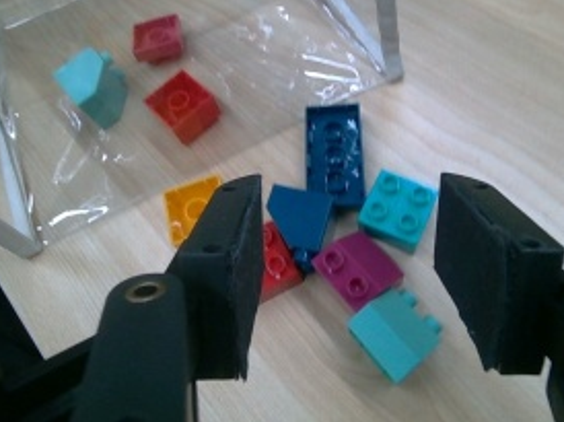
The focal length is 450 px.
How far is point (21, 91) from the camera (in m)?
0.31
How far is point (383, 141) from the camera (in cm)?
26.2
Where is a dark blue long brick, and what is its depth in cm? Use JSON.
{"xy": [332, 155], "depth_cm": 25.1}
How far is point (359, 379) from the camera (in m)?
0.21
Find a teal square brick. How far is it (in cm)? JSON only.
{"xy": [398, 208], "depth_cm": 22.2}
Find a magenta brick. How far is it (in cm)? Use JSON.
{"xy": [357, 270], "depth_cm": 20.1}
